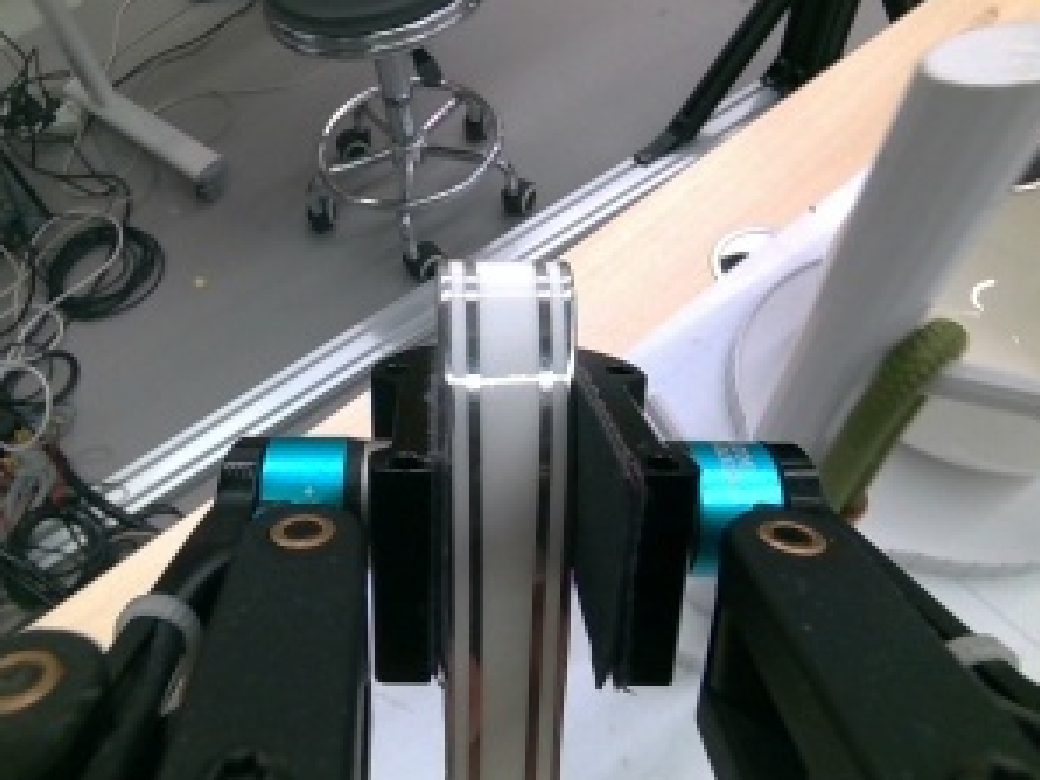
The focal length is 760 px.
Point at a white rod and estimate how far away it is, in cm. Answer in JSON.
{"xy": [1003, 78], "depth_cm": 10.4}
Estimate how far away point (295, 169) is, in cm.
146.7
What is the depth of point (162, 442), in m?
1.170
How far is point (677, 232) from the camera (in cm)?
45.5
